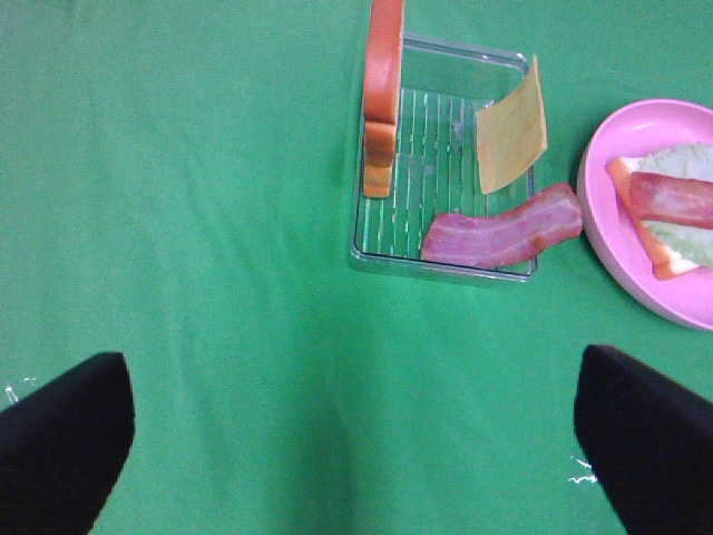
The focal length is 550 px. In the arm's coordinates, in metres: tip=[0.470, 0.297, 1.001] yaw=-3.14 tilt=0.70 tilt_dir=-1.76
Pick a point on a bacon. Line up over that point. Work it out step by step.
Bacon: pixel (514, 236)
Spot straight below the gripper: (279, 413)
Error right in the picture ≈ 0.165 m
Error up in the picture ≈ 0.128 m
Picture right, in the arm's axes = (cos(yaw), sin(yaw)) = (cos(-3.14), sin(-3.14)) = (-1.000, -0.002)
Picture up, in the arm's axes = (-sin(yaw), cos(yaw)) = (0.002, -1.000)
Move = error right · picture right + error up · picture up = 0.165 · (-1.000, -0.002) + 0.128 · (0.002, -1.000) = (-0.165, -0.128) m
New position = tip + move = (0.470, 0.297) + (-0.165, -0.128) = (0.305, 0.169) m
Length of the move = √((-0.165)² + (-0.128)²) = 0.209 m
Already lined up (within 0.02 m)? 0.209 ≥ 0.02, so no
